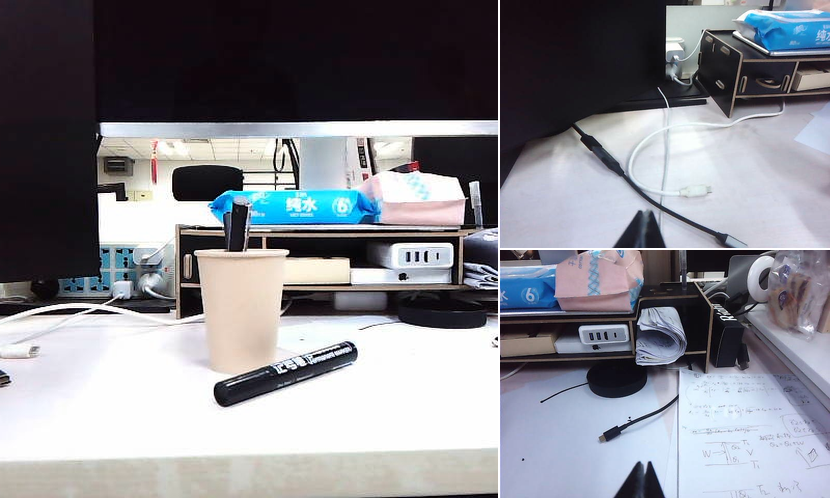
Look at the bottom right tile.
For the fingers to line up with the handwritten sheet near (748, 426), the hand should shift 4.3 in right.
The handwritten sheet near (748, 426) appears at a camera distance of 12.2 in.
